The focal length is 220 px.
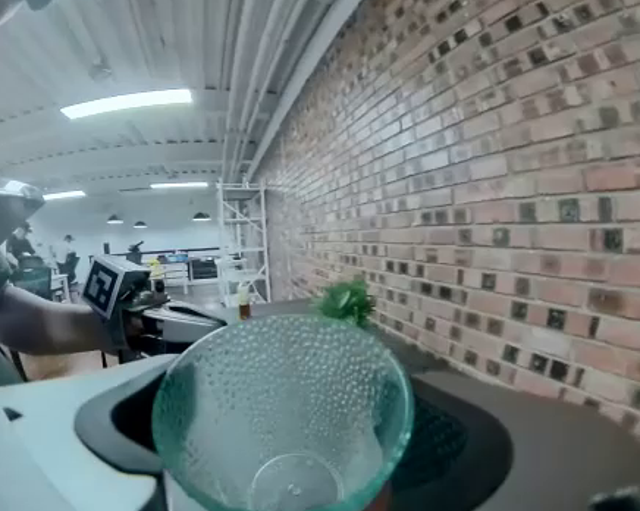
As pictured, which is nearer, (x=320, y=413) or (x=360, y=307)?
(x=320, y=413)

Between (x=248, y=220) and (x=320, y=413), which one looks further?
(x=248, y=220)

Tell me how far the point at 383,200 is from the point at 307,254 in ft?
2.997

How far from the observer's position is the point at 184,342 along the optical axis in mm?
222

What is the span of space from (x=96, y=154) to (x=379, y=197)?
15.102 ft

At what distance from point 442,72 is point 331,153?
0.777 metres

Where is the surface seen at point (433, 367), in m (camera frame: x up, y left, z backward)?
(-0.362, -0.380, -0.658)

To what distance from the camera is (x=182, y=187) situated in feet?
13.617

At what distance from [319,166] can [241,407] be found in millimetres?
1471

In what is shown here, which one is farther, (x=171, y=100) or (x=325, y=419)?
(x=171, y=100)

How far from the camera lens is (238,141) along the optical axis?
268.3 cm

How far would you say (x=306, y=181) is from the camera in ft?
5.318

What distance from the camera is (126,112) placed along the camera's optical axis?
159.7cm

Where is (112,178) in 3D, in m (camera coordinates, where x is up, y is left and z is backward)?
(1.671, 4.346, -3.281)

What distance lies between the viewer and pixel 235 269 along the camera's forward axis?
384.1cm

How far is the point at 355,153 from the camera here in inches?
40.82

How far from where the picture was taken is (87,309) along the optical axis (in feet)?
0.583
